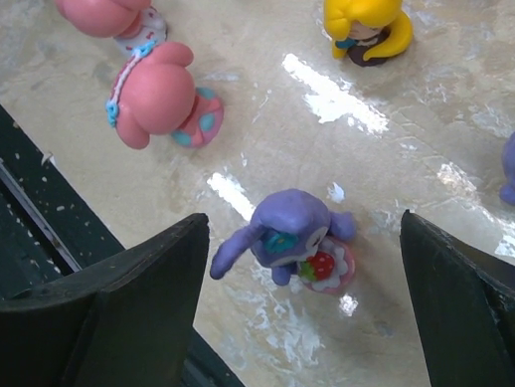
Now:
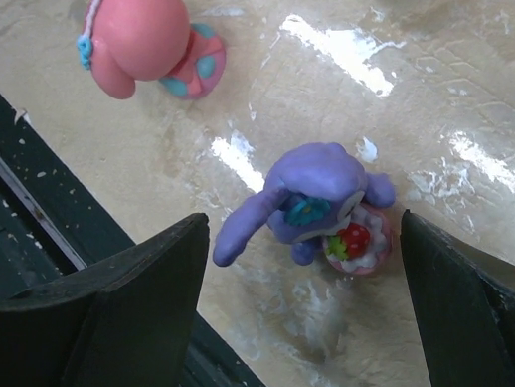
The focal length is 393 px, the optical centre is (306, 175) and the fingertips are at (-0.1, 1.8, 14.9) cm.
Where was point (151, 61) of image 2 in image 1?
[164, 121]
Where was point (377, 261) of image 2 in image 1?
[341, 282]
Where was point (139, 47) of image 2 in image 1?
[156, 111]
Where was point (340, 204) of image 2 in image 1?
[307, 237]
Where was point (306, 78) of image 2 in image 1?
[288, 132]
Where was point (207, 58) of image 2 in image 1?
[208, 115]
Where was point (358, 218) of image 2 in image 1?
[325, 247]
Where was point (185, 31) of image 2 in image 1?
[191, 96]
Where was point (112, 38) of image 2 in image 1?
[135, 104]
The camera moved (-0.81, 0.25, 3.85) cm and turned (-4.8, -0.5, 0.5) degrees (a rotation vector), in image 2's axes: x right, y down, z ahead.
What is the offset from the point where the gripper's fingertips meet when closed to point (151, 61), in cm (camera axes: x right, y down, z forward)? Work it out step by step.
Match in image 1: (164, 121)
Lens distortion: small
With the camera's turn undone = (164, 121) rotated by (4.8, 0.5, -0.5) degrees = (165, 88)
Disparity in y = 88 - 61 = 27 px
Pixels from centre = 88 - 175 = -87 px
Depth = (focal length * move down - pixels from centre * move ahead) / disparity = (393 * 0.25 - (-87) * 3.85) / 27 = (98.25 - (-334.95)) / 27 = 433.2 / 27 = 16.0 cm
Right of the camera = (x - centre x) * depth / focal length = (151 - 306) * 16.0 / 393 = -6.3 cm
Down from the camera = (y - centre y) * depth / focal length = (61 - 175) * 16.0 / 393 = -4.6 cm
From the fingertips = (right, down, depth) - fingertips = (-6.3, -4.6, 16.0) - (-0.1, 1.8, 14.9) = (-6.2, -6.4, 1.1) cm
Between the fingers? no
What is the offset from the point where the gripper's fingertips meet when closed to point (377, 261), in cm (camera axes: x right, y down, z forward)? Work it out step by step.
Match in image 1: (341, 282)
Lens distortion: small
With the camera's turn undone = (341, 282) rotated by (4.8, 0.5, -0.5) degrees = (345, 247)
Disparity in x = 345 - 377 = -32 px
Pixels from centre = 345 - 306 = 39 px
Depth = (focal length * move right - pixels from centre * move ahead) / disparity = (393 * (-0.81) - 39 * 3.85) / (-32) = (-318.33 - 150.15) / (-32) = -468.48 / (-32) = 14.6 cm
Right of the camera = (x - centre x) * depth / focal length = (377 - 306) * 14.6 / 393 = 2.6 cm
Down from the camera = (y - centre y) * depth / focal length = (261 - 175) * 14.6 / 393 = 3.2 cm
From the fingertips = (right, down, depth) - fingertips = (2.6, 3.2, 14.6) - (-0.1, 1.8, 14.9) = (2.7, 1.4, -0.3) cm
Between the fingers? maybe
